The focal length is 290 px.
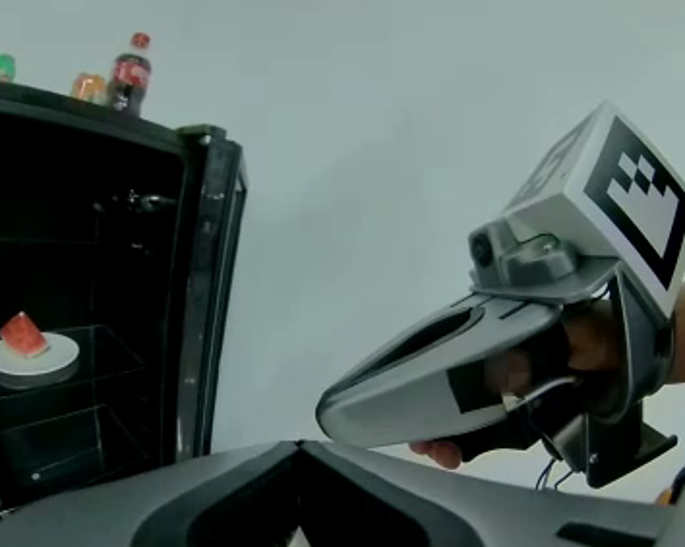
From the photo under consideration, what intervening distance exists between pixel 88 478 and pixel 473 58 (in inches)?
56.71

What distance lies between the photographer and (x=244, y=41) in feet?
2.347

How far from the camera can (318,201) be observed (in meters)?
0.730

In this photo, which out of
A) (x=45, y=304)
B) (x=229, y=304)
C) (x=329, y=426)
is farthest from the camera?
(x=229, y=304)

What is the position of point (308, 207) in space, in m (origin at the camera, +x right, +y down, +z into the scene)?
(-0.084, -0.169, 0.737)

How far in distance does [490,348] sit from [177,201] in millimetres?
432

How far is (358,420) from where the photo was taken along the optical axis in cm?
11.6

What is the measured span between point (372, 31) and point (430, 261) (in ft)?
2.003

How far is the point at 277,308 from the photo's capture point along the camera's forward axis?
785mm

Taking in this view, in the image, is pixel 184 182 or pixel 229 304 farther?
pixel 229 304

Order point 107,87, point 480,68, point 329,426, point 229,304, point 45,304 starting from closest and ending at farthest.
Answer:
1. point 329,426
2. point 107,87
3. point 45,304
4. point 480,68
5. point 229,304

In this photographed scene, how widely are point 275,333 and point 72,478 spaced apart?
0.699m

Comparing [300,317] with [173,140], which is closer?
[173,140]

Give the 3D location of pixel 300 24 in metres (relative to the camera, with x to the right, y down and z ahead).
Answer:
(-0.093, -0.700, 0.681)

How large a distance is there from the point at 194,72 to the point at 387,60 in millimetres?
545

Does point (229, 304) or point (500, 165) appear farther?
point (229, 304)

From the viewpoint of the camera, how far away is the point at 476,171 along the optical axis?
2.106 feet

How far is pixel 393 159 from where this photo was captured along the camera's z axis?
2.228 feet

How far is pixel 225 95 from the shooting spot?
75.0 centimetres

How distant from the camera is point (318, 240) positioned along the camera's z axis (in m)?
0.740

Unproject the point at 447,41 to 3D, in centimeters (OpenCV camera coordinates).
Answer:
(27.5, -57.5, 62.2)

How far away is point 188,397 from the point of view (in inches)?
16.47

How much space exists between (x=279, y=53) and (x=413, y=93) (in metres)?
0.385
